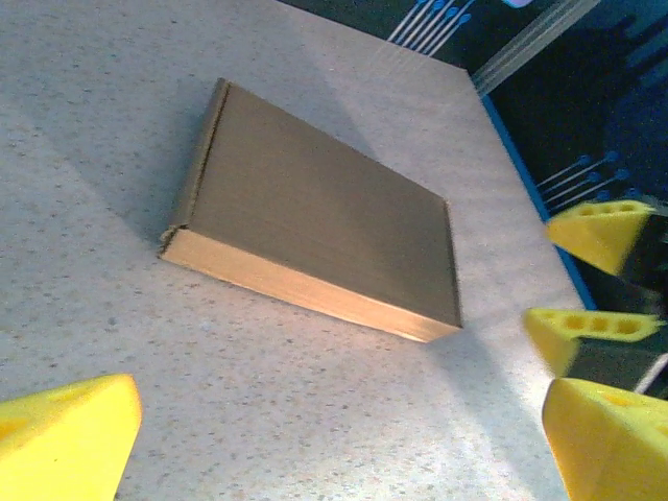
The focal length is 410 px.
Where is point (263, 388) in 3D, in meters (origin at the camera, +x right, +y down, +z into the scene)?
(-0.054, 0.107, 0.314)

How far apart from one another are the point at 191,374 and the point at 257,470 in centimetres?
8.2

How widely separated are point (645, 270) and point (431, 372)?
8.40 inches

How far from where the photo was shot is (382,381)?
0.381m

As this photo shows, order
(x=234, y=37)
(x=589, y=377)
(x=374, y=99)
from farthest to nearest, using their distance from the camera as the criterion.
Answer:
(x=374, y=99) > (x=234, y=37) > (x=589, y=377)

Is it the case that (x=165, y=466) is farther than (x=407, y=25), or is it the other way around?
(x=407, y=25)

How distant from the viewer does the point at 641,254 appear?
0.283m

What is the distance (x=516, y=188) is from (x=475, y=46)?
0.288 m

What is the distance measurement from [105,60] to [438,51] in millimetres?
597

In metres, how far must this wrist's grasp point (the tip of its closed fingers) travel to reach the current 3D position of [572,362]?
0.174

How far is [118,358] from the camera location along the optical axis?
26.6cm

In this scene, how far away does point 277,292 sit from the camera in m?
0.341

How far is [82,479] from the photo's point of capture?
7.6cm

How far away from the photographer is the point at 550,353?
0.224 metres

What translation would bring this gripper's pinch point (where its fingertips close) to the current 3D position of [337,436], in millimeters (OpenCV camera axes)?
(2, 119, 239)

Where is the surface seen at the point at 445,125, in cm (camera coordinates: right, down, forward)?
(18.5, -20.6, 67.3)

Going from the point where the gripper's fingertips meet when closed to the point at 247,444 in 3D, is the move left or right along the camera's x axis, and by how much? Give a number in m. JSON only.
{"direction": "left", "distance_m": 0.063}

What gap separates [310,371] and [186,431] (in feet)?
0.357

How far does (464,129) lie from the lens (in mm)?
710

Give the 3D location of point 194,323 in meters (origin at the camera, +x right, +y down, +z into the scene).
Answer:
(-0.105, 0.055, 0.305)

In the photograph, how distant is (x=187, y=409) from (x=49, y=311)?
10.9cm

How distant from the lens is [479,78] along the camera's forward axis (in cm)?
84.2

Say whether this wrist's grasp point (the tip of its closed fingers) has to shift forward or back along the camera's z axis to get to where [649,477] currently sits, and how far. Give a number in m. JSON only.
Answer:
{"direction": "back", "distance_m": 0.030}

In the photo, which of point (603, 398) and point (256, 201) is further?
point (256, 201)

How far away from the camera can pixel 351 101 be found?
0.546 metres

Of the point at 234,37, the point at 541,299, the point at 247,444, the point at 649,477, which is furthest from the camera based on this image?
the point at 541,299
